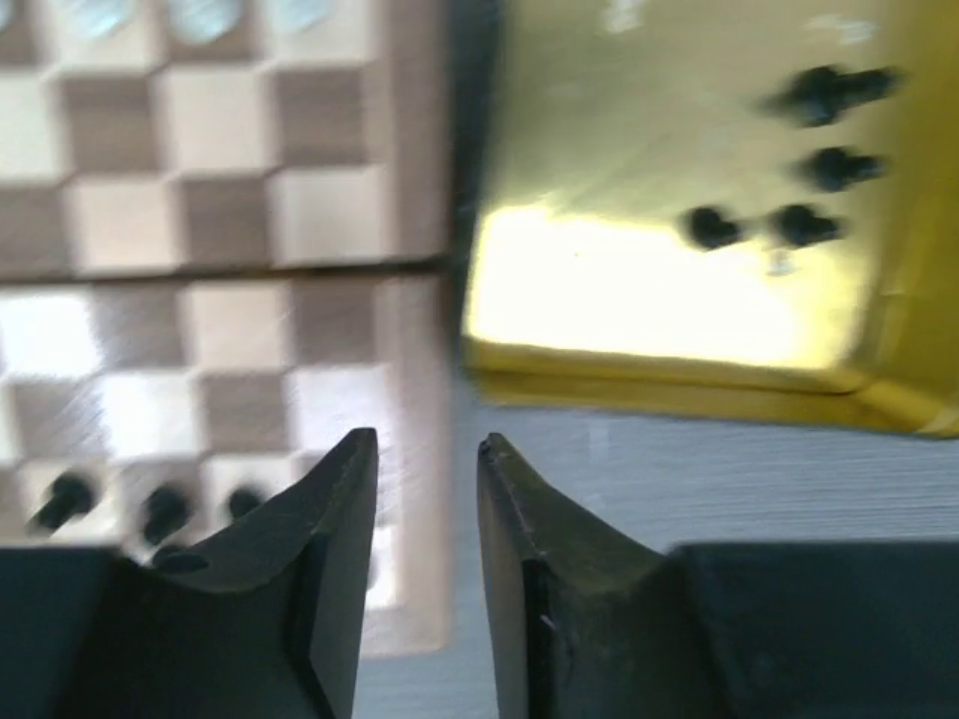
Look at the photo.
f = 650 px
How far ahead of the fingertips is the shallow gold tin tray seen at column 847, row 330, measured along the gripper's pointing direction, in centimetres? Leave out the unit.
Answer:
9
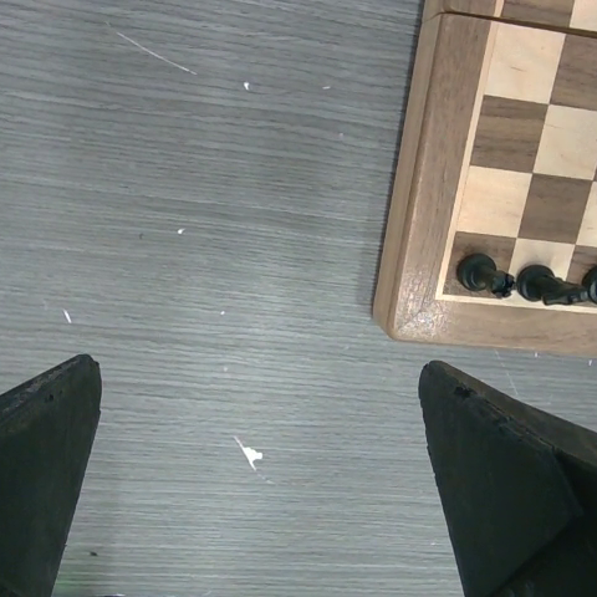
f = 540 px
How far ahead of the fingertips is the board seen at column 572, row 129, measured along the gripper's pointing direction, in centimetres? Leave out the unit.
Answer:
13
